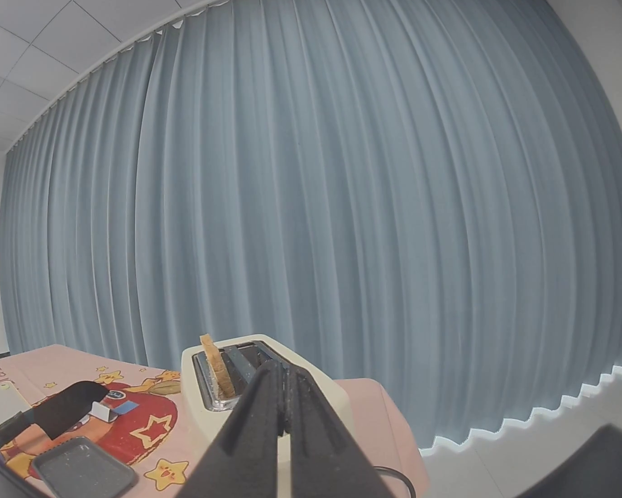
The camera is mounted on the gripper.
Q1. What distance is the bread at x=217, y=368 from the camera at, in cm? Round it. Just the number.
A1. 19

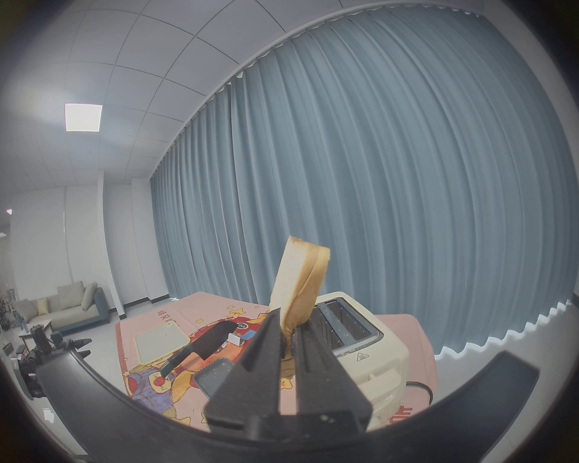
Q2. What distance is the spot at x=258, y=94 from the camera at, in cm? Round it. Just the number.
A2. 111

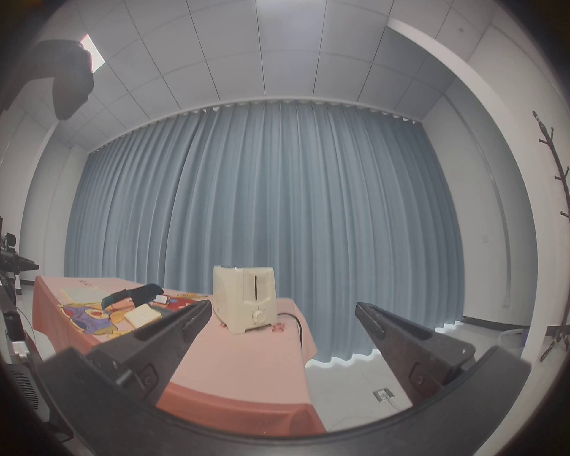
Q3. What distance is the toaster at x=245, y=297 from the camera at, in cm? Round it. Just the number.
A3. 35

